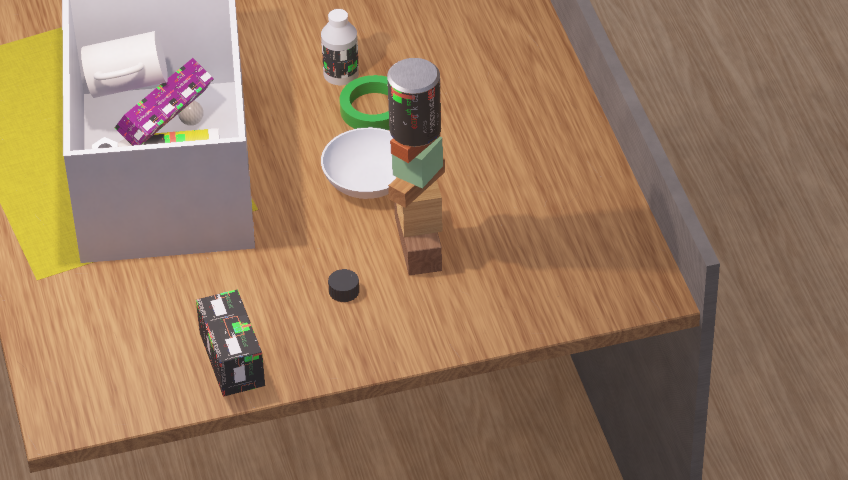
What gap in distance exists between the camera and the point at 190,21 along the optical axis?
4188 millimetres

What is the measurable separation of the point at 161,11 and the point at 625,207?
77.7 centimetres

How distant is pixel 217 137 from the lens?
410.7cm

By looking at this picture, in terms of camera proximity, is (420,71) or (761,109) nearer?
(420,71)

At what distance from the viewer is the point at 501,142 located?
4.181 m

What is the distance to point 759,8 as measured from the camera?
17.932 feet

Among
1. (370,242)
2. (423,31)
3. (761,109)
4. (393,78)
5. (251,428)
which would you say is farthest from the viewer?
(761,109)

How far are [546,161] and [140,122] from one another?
623 mm

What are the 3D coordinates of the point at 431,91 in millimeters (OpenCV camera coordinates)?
(10, -207, 3769)

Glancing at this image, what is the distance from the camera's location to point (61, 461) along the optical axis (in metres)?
3.768

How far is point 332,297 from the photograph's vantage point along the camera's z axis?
3.951 metres

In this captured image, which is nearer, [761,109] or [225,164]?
[225,164]

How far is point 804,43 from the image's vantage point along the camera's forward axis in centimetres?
538.8

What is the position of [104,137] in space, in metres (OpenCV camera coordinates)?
(-0.484, -0.155, 4.091)

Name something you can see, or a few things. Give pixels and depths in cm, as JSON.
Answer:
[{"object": "ball", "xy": [191, 114], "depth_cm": 418.8}, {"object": "box", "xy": [164, 103], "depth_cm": 410.6}]

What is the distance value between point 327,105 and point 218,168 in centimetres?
38.8

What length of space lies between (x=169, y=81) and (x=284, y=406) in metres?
0.604

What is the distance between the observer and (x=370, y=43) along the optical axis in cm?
435.0
